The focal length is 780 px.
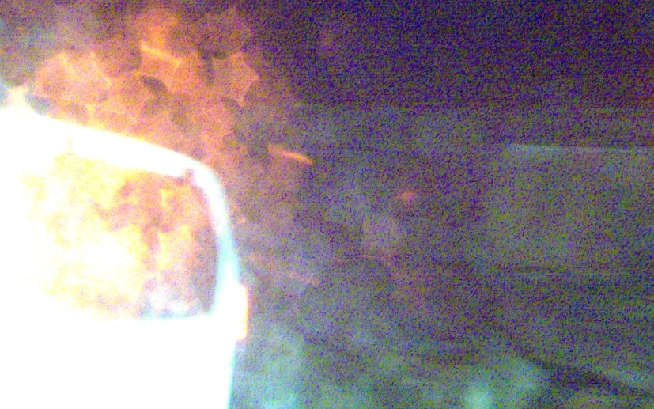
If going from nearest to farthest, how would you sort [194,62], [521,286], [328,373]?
[521,286]
[328,373]
[194,62]

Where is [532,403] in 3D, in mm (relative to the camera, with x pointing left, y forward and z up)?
(-1307, 5098, -1237)

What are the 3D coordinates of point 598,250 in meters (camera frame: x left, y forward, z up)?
(-1.74, 5.22, -0.29)

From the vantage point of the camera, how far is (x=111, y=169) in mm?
2772

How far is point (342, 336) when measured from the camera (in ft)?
19.0

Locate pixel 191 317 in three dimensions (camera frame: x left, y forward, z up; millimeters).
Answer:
(544, 3065, -433)

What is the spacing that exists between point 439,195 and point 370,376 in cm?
133

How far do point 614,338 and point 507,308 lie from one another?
696 mm

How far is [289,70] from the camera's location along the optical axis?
10.6 metres

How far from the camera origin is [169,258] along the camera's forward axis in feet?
9.85

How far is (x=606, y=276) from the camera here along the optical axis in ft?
16.9

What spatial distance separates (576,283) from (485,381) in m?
0.85

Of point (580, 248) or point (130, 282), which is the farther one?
point (580, 248)

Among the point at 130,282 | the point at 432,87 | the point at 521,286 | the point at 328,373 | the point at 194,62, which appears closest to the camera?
the point at 130,282

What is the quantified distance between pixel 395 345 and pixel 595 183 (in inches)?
67.8

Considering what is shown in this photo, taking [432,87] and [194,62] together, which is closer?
[432,87]

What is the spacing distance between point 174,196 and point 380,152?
3044 mm

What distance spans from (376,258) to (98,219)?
130 inches

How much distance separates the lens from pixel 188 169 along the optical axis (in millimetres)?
3227

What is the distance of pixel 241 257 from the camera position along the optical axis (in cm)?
354

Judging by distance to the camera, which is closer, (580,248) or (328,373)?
(580,248)

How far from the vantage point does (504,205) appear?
5.52 m

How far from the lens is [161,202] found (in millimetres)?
3031
